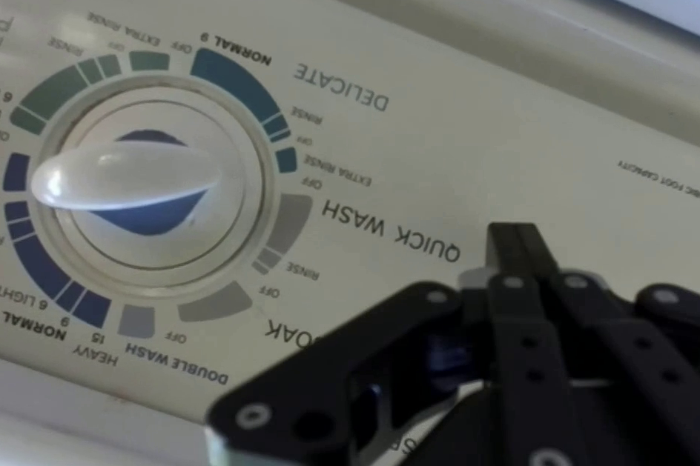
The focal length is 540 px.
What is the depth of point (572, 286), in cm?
12.6
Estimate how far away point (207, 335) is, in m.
0.172
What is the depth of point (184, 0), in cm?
17.8
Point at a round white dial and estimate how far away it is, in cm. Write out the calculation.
Location: (155, 181)
Edge pixels: (31, 186), (215, 164)
Size in pixels = √((215 - 31)² + (186 - 164)²) = 185 px
Physical size ≈ 4.7 cm
Depth = focal length · physical size / size in pixels = 540 · 4.7 / 185 = 13.7 cm
